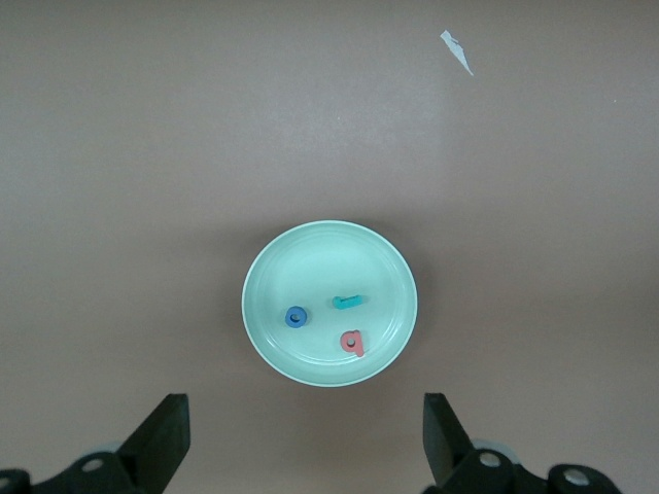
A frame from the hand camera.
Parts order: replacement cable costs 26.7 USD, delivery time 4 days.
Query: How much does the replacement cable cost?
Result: The replacement cable costs 26.7 USD.
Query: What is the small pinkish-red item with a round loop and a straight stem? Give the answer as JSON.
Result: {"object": "letter-shaped piece"}
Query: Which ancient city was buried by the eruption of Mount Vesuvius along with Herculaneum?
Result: Pompeii
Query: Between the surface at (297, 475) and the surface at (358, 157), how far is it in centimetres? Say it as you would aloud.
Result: Forty-two centimetres.
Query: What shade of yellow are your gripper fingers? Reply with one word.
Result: Black
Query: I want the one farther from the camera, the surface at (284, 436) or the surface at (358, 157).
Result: The surface at (284, 436).
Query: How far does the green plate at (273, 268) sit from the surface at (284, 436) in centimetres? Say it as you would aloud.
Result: Twenty-three centimetres.
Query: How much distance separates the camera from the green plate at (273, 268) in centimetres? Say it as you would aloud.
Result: Forty-six centimetres.
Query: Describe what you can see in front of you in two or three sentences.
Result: A round mint-green plate sits on a plain greyish-beige surface, holding three small pieces shaped like letters or symbols in blue, teal and pinkish red. Two black gripper fingers reach in from the bottom corners, and a small pale scrap lies on the surface near the top right.
